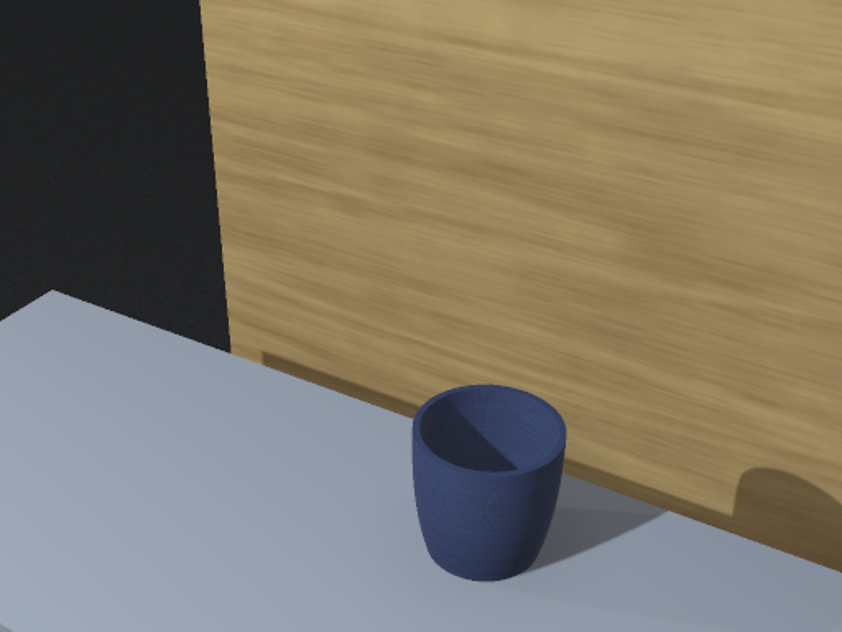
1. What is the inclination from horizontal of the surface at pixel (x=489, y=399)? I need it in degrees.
90
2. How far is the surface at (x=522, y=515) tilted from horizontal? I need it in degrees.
87
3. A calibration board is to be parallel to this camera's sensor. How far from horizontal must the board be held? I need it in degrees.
59
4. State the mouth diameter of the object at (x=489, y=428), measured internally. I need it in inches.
2.5
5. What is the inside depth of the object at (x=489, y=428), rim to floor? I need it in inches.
2.6
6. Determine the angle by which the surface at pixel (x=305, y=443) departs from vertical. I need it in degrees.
90
